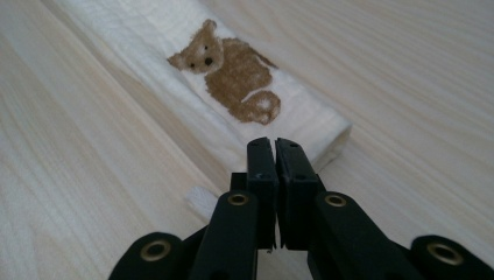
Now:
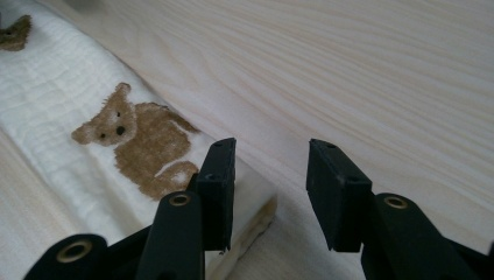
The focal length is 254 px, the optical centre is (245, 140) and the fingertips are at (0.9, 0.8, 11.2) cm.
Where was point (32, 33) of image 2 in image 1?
out of view
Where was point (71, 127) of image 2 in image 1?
[165, 54]
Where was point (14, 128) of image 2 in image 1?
[117, 42]
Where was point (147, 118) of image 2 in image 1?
[233, 51]
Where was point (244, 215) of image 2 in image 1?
[319, 143]
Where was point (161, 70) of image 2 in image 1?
[236, 19]
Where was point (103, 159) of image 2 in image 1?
[195, 84]
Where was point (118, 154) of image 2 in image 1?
[208, 81]
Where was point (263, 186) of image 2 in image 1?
[336, 120]
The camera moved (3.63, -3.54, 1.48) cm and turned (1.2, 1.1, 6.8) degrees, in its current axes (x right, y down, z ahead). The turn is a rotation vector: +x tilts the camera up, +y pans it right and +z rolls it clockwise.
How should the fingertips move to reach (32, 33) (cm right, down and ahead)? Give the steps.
In image 1: out of view, so can't triangulate
Depth ≈ 16.9 cm
Right of the camera ≈ -14.4 cm
Down from the camera ≈ -7.2 cm
From the fingertips = (right, down, depth) − fingertips = (-14.4, -7.2, 16.9) − (0.9, 0.8, 11.2) = (-15.3, -8.0, 5.7) cm
If I closed now, would that point be between the fingertips? no
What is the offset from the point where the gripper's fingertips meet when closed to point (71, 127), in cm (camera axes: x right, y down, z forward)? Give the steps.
In image 1: (165, 54)
Lens distortion: small
With the camera's turn undone = (165, 54) rotated by (-1.2, -1.1, -6.8) degrees = (151, 70)
Parallax in x = 151 − 71 = 80 px
Pixels from centre = 151 − 245 = -94 px
Depth = (focal length × move right − pixels from centre × move ahead) ÷ parallax = (254 × 3.63 − (-94) × 1.48) ÷ 80 = (922.02 − (-139.12)) ÷ 80 = 1061.14 ÷ 80 = 13.3 cm
Right of the camera ≈ -9.3 cm
Down from the camera ≈ -0.7 cm
From the fingertips = (right, down, depth) − fingertips = (-9.3, -0.7, 13.3) − (0.9, 0.8, 11.2) = (-10.2, -1.5, 2.1) cm
If I closed now, would that point be between the fingertips? no
